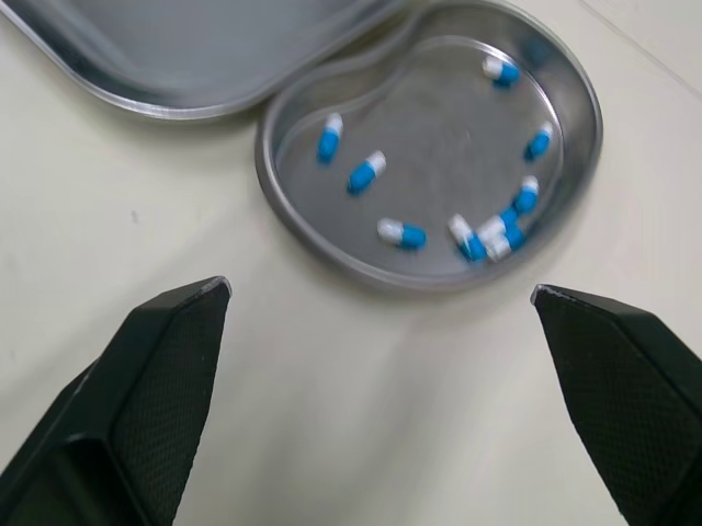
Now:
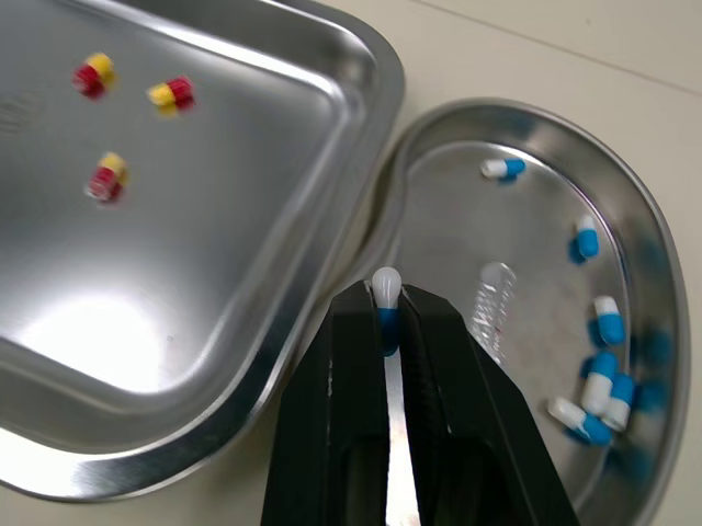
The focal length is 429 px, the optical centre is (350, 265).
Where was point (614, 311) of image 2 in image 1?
[534, 192]
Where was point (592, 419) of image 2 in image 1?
[478, 241]
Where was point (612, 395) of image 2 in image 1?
[501, 233]
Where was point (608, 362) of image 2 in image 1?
[510, 215]
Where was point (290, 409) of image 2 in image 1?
on the gripper
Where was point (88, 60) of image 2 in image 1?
out of view
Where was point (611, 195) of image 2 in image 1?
[574, 117]
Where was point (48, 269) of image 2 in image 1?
out of view
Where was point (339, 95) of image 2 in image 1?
out of view
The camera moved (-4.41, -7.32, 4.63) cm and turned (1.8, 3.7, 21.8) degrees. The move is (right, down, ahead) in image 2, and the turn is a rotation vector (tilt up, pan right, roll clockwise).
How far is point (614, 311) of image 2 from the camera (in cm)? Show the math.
Match in image 1: (534, 192)
Lens distortion: small
Without the rotation = (534, 192) rotated by (-1.8, -3.7, -21.8) degrees = (465, 151)
Shift in y = 151 - 311 = -160 px
Pixels from centre = 151 - 265 = -114 px
Depth = (focal length * move down - pixels from centre * move ahead) / shift = (429 * (-7.32) - (-114) * 4.63) / (-160) = (-3140.28 - (-527.82)) / (-160) = -2612.46 / (-160) = 16.3 cm
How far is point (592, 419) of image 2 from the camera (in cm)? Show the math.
Match in image 1: (478, 241)
Lens distortion: small
Without the rotation = (478, 241) rotated by (-1.8, -3.7, -21.8) degrees = (434, 215)
Shift in y = 215 - 419 = -204 px
Pixels from centre = 215 - 265 = -50 px
Depth = (focal length * move down - pixels from centre * move ahead) / shift = (429 * (-7.32) - (-50) * 4.63) / (-204) = (-3140.28 - (-231.5)) / (-204) = -2908.78 / (-204) = 14.3 cm
